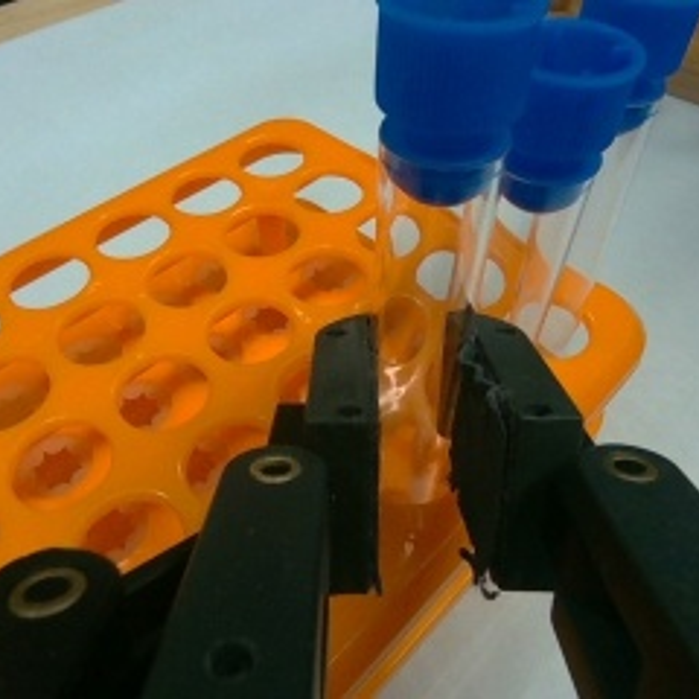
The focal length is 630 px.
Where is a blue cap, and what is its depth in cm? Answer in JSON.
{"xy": [455, 45], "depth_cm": 4.8}
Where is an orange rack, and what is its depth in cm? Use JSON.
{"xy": [21, 420], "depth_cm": 12.5}
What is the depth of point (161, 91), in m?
0.293
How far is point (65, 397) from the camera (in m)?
0.125
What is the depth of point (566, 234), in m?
0.080
